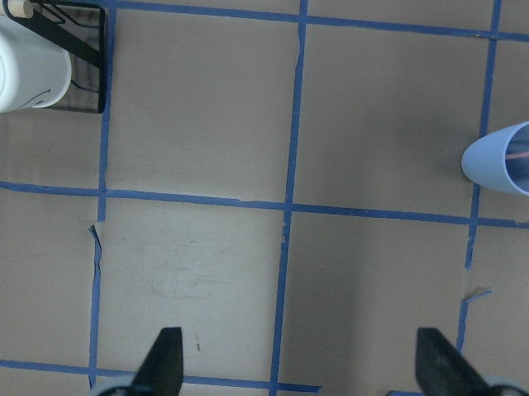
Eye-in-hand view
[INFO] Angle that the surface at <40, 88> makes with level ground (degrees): 85 degrees
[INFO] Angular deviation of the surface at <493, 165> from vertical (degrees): 6 degrees
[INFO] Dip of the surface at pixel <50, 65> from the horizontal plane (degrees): 87 degrees
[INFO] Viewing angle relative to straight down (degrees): 3 degrees
